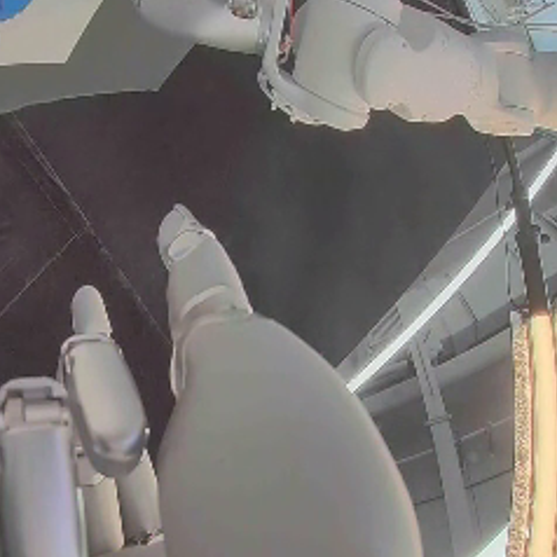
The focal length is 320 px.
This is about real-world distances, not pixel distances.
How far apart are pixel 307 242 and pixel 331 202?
144 mm

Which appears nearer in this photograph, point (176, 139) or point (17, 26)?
point (17, 26)

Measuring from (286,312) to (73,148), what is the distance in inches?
32.86

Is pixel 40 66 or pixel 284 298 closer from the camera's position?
pixel 40 66

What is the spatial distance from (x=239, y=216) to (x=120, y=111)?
45.2 centimetres

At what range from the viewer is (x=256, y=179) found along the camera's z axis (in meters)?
1.024

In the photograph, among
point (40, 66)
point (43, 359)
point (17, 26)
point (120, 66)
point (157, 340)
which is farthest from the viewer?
point (157, 340)

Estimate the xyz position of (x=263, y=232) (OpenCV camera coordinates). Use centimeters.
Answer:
(-4.8, -12.2, 107.0)

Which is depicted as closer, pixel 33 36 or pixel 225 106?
pixel 33 36

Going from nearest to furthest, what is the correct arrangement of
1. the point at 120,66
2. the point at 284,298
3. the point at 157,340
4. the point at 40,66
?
the point at 40,66, the point at 120,66, the point at 157,340, the point at 284,298

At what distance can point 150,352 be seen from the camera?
33.47 inches

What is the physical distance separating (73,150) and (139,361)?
1.786 ft

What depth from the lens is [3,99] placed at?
24.4 cm

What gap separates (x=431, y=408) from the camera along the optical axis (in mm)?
2383

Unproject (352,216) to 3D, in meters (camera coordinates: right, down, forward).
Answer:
(0.277, -0.186, 1.199)

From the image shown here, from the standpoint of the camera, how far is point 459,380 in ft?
8.652

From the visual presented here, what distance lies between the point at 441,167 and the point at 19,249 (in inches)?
61.42

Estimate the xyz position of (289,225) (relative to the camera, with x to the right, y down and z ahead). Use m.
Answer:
(0.038, -0.144, 1.104)

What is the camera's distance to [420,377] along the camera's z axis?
261.8 cm

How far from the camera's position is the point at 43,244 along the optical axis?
0.662m

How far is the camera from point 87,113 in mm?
777

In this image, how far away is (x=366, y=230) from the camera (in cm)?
123.8

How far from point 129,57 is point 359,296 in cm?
106.0
